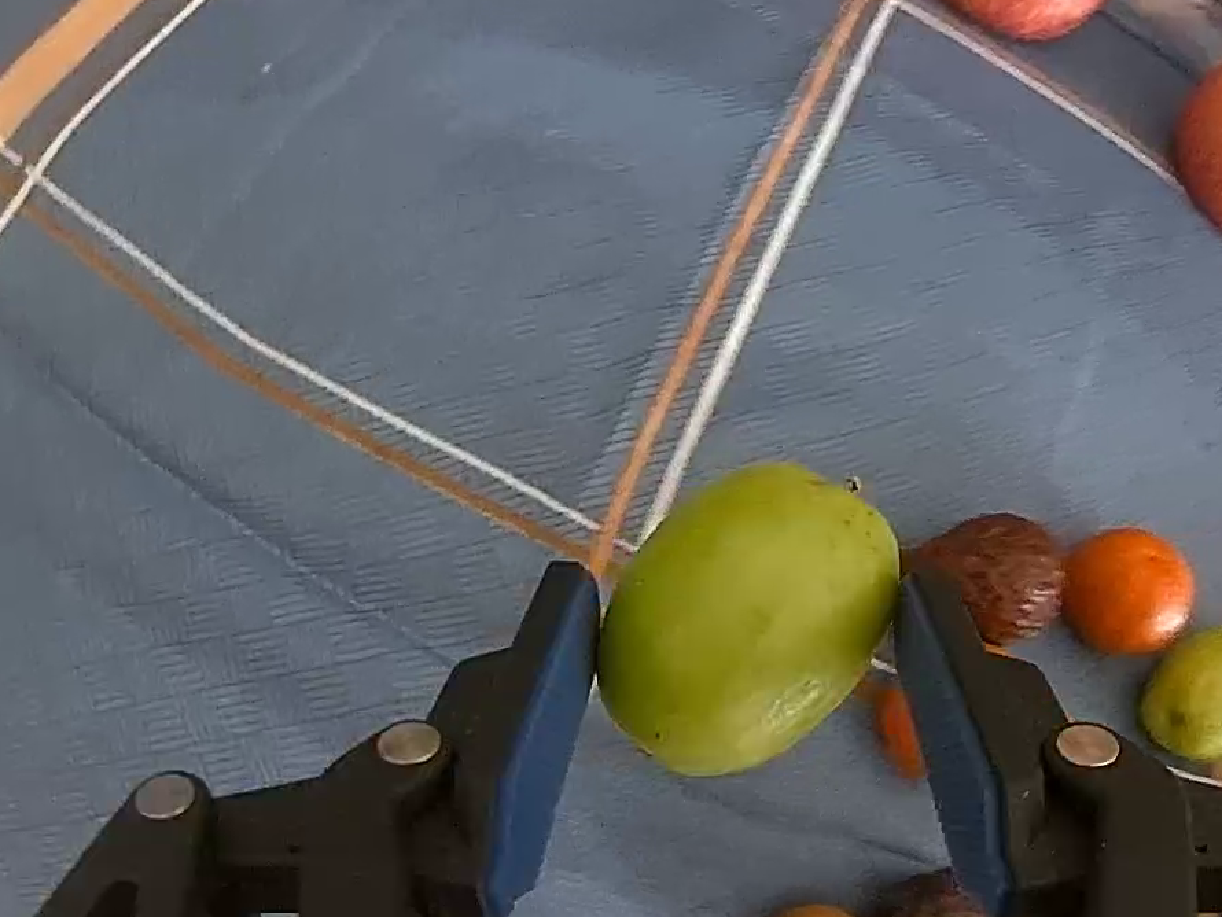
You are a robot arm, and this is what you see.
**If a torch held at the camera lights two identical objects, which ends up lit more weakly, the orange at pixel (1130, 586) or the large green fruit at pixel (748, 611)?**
the orange

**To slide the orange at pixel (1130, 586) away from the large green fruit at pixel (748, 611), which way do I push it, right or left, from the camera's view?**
right

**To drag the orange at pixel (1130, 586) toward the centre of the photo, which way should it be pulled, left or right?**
left

